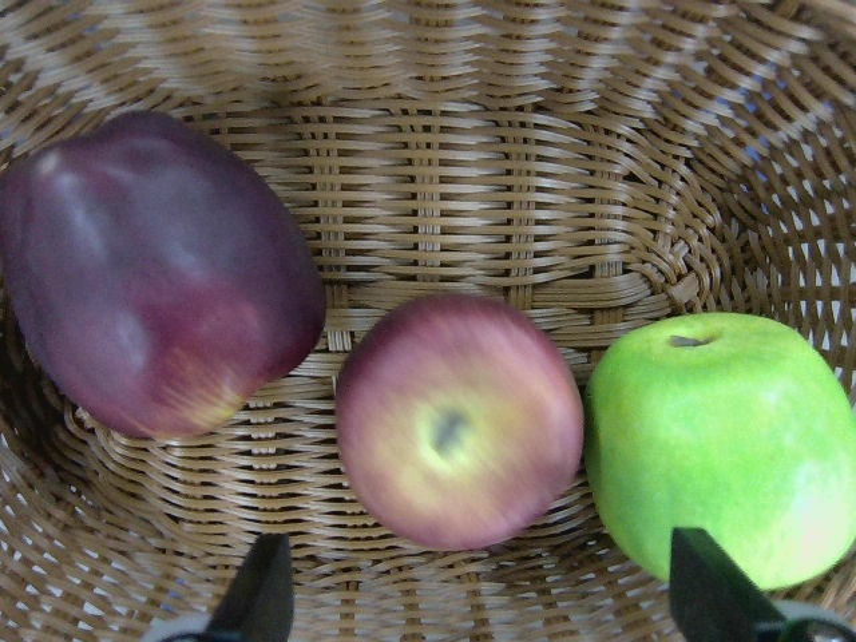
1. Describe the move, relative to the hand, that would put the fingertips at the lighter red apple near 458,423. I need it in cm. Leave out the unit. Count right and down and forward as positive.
[-0.5, -3.0, 0.6]
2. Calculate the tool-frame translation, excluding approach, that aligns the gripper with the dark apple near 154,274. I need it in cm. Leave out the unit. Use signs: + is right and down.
[-7.7, -7.0]
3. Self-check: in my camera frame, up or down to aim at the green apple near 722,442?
up
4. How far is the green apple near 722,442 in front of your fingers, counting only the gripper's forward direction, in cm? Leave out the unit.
0.9
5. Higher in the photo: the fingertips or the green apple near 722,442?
the green apple near 722,442
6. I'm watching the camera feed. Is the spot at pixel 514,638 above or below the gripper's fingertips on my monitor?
below
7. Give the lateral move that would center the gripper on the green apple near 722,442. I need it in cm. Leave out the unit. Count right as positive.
6.6
